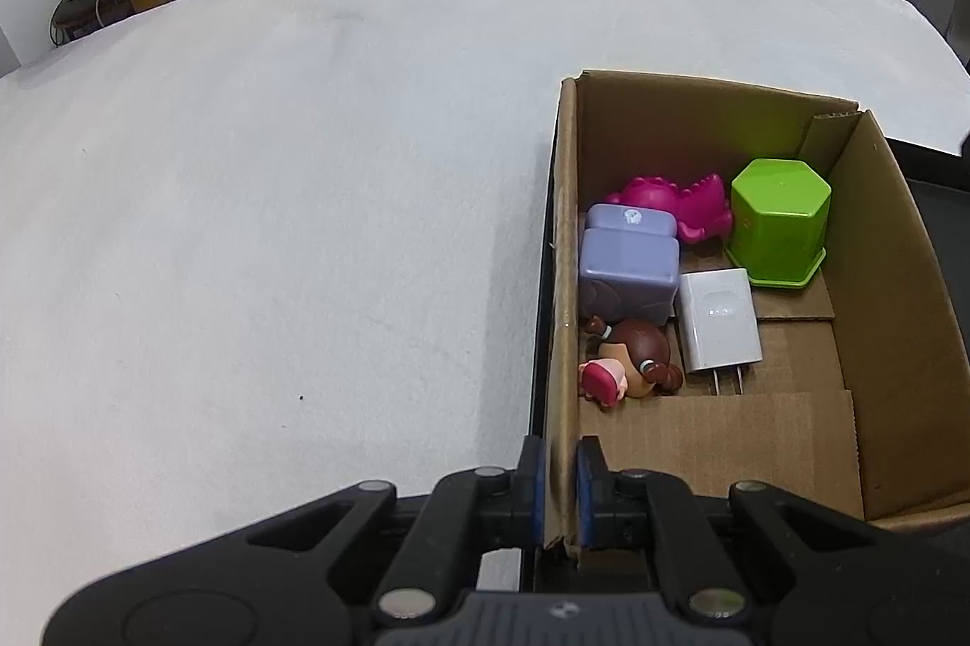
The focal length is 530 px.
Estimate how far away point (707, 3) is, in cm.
43.2
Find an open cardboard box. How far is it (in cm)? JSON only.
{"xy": [917, 303], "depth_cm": 17.5}
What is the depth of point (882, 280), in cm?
20.1
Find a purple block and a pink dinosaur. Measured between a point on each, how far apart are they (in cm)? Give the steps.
Purple block: pixel (629, 264), depth ≈ 21.0 cm
Pink dinosaur: pixel (683, 197), depth ≈ 24.3 cm
Gap across the image ≈ 4.8 cm
Depth gap = 24.3 - 21.0 = 3.3 cm
Total distance = √(gap across the image² + depth gap²) = √(4.8² + 3.3²) = 5.8 cm
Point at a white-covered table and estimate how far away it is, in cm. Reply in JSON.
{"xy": [284, 204], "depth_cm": 29.4}
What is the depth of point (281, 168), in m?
0.311
